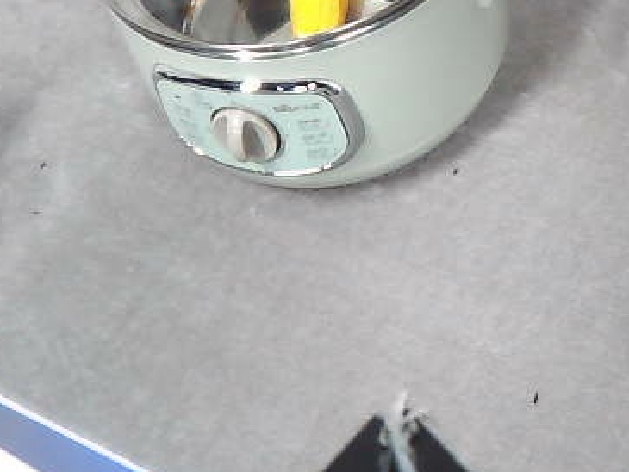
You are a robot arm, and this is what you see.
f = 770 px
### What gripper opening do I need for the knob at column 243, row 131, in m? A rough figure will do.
0.04 meters

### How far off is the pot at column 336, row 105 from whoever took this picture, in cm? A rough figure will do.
43 centimeters

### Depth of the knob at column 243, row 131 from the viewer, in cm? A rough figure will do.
44 centimeters

